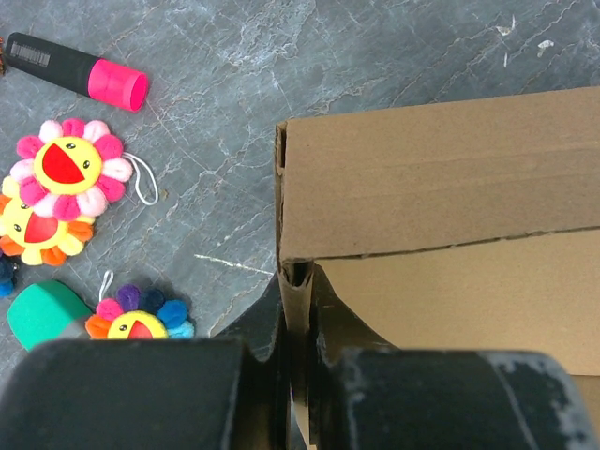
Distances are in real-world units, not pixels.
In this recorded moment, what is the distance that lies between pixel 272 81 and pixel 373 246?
192 mm

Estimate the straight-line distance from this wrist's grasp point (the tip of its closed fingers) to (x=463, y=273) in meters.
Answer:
0.08

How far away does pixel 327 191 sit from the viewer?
0.09 metres

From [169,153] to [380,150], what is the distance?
0.637ft

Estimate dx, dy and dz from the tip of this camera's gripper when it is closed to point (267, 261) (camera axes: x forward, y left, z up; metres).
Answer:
(0.094, 0.023, -0.004)

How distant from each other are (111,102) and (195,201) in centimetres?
8.6

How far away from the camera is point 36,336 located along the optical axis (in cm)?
24.7

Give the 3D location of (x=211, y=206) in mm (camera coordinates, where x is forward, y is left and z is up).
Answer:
(247, 63, 13)

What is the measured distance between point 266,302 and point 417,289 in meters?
0.10

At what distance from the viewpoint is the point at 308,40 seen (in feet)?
0.77

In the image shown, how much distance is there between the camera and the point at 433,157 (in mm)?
91

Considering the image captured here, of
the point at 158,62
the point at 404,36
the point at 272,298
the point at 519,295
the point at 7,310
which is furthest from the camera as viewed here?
the point at 7,310

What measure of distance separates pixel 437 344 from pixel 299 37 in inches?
7.94

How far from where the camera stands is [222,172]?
245 millimetres

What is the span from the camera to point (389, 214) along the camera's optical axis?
3.23 inches

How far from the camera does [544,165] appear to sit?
0.09m

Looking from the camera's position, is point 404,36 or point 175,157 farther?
point 175,157

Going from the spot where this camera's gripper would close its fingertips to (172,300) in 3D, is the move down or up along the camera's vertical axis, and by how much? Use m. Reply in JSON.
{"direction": "down", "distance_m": 0.031}

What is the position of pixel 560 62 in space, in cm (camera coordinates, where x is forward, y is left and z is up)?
(21.4, -15.0, 9.6)

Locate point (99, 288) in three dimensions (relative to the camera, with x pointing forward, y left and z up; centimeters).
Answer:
(26.2, 14.8, -4.5)

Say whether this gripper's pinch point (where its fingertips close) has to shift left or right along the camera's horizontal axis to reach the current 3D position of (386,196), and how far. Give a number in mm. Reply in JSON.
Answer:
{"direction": "right", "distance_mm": 20}

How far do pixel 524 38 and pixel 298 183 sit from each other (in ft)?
0.68

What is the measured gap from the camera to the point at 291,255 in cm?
7.8

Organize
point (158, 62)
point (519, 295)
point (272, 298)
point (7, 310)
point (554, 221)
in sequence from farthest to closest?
point (7, 310)
point (158, 62)
point (519, 295)
point (272, 298)
point (554, 221)

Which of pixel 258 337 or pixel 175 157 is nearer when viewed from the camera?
pixel 258 337

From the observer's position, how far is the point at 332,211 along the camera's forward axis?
84 mm

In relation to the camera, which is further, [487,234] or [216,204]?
[216,204]
